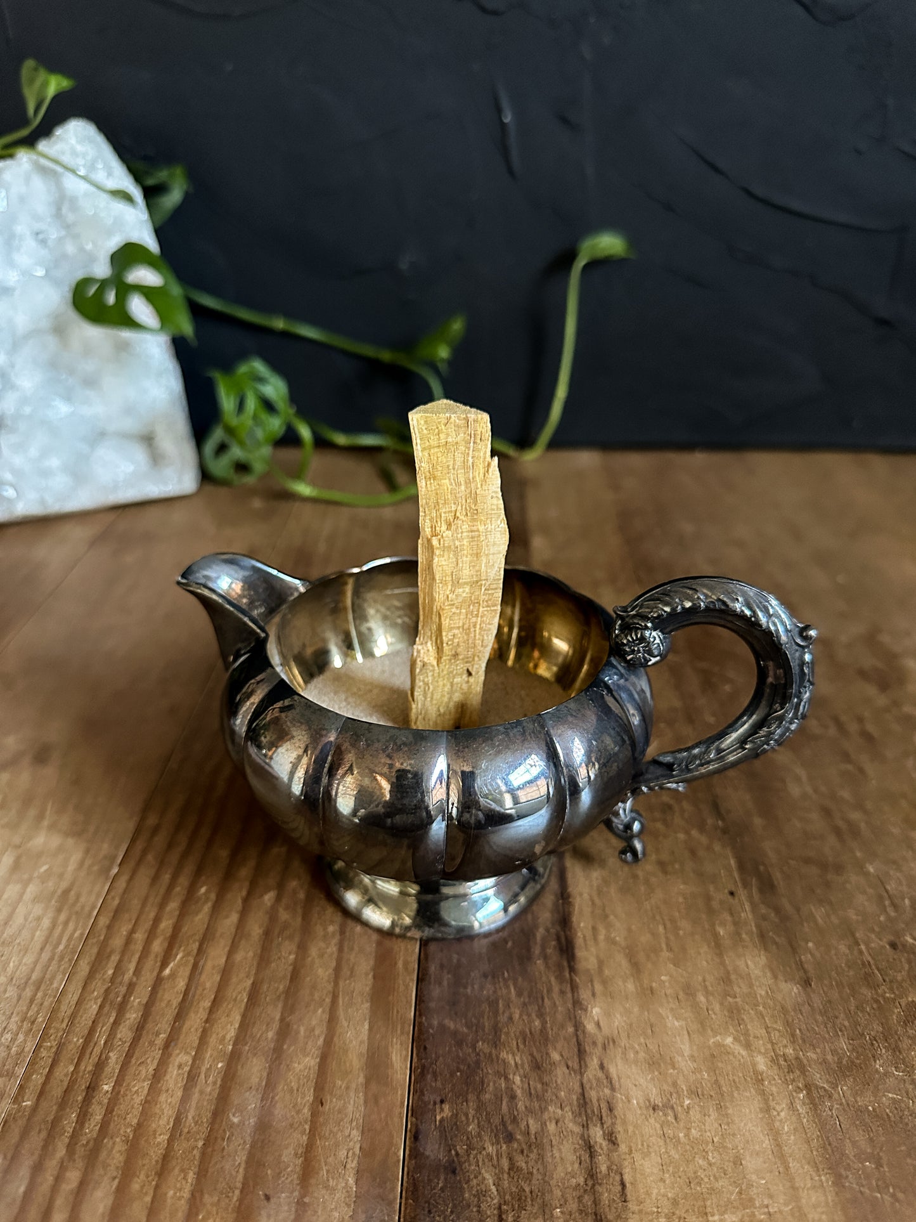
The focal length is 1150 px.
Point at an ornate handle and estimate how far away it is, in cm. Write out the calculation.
Position in the image: (765, 702)
Endpoints: (635, 860), (750, 586)
Span in the image = √((750 − 635)² + (860 − 586)²) = 297 px
Physical span ≈ 7.3 cm
Depth = focal length × physical span / span in the image = 1150 × 7.3 / 297 = 28.3 cm
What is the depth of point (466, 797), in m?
0.27
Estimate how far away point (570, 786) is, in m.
0.28
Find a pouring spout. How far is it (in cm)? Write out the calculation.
Position in the image: (238, 598)
Endpoints: (189, 565), (269, 619)
Span in the image = √((269 − 189)² + (619 − 565)²) = 97 px
Physical span ≈ 2.6 cm
Depth = focal length × physical span / span in the image = 1150 × 2.6 / 97 = 30.8 cm
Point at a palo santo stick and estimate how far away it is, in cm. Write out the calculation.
Position in the image: (454, 562)
Endpoints: (449, 728), (459, 403)
Span in the image = √((459 − 449)² + (728 − 403)²) = 325 px
Physical span ≈ 8.2 cm
Depth = focal length × physical span / span in the image = 1150 × 8.2 / 325 = 29.0 cm
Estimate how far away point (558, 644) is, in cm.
34.0
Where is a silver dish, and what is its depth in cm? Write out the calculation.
Position in the image: (482, 779)
Endpoints: (227, 744), (804, 710)
Span in the image = √((804 − 227)² + (744 − 710)²) = 578 px
Physical span ≈ 14.2 cm
Depth = focal length × physical span / span in the image = 1150 × 14.2 / 578 = 28.3 cm
